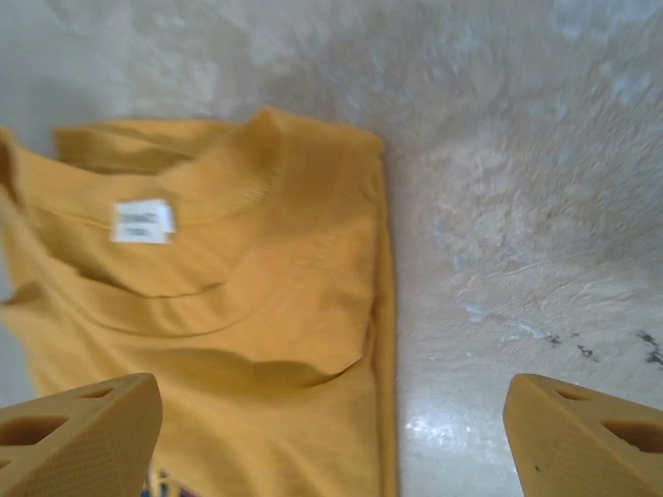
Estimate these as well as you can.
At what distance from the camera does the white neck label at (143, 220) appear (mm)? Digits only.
162

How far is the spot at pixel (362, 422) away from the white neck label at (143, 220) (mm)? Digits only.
114

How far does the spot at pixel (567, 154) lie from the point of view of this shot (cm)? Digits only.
11.8

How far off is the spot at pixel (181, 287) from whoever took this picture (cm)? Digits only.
16.3

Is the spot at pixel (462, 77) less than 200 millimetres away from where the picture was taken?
Yes

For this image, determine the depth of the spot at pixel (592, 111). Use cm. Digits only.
11.3

